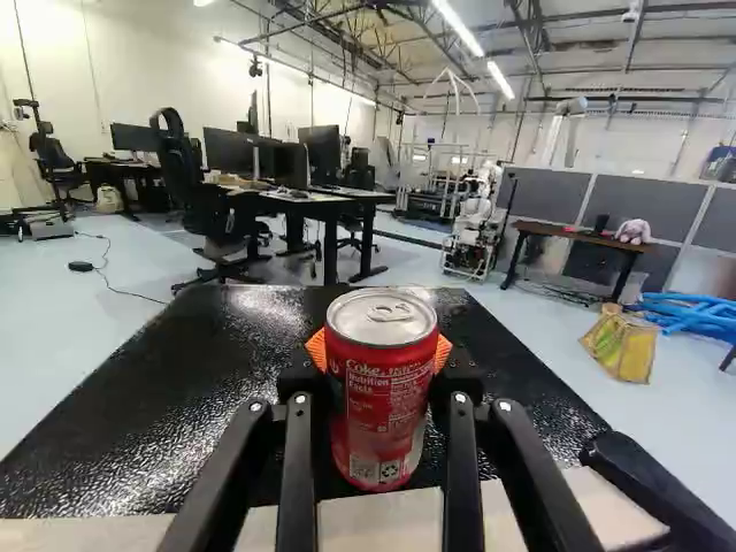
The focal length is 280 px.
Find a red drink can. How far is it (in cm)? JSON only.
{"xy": [382, 403], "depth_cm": 12.9}
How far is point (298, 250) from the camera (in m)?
3.317
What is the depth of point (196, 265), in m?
2.602
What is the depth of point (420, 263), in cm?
340.1
